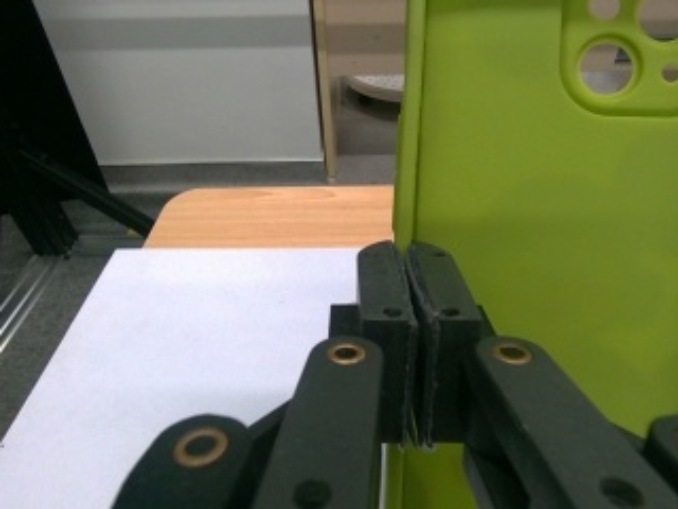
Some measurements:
Question: depth of the point at column 56, row 117
Answer: Maybe 109.7 cm.

Question: I want the one farther from the camera, the point at column 490, row 98 or the point at column 189, row 136.
Answer: It's the point at column 189, row 136.

Question: what is distance of the point at column 477, row 168 to the camera
Answer: 15.4 cm, roughly.

Question: What's the camera depth reading for the point at column 668, row 348?
Answer: Estimated at 14.9 cm.

Question: depth from camera for the point at column 492, row 37
Answer: Roughly 14.7 cm.

